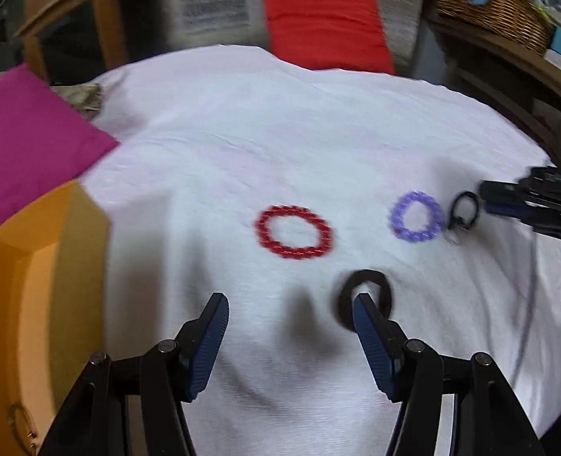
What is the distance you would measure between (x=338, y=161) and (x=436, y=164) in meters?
0.122

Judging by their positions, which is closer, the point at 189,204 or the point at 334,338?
the point at 334,338

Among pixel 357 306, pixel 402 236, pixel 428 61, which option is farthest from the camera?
pixel 428 61

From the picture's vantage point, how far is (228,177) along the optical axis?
9.16 inches

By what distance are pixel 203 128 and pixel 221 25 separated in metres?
0.694

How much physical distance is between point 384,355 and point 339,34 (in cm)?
81.5

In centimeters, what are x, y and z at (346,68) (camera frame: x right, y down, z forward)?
(18.7, -46.3, 59.0)

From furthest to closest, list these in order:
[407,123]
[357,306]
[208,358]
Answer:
1. [407,123]
2. [357,306]
3. [208,358]

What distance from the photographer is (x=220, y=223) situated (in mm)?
198

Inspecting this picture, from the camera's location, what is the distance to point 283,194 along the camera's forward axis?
22.0 centimetres

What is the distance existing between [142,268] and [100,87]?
42.6 centimetres

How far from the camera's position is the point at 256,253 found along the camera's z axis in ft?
0.596

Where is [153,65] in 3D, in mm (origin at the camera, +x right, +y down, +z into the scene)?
(-282, -359, 406)

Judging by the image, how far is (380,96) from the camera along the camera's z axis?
1.225ft

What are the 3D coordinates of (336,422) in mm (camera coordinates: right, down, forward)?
(31, 110, 105)

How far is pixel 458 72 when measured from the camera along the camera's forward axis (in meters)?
0.744

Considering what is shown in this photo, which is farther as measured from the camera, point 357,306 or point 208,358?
point 357,306

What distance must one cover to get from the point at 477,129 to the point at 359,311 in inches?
17.94

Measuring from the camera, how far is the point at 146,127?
385 millimetres

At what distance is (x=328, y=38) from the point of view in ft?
1.858

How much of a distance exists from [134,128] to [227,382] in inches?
18.16

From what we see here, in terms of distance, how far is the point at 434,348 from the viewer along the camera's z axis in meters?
0.127
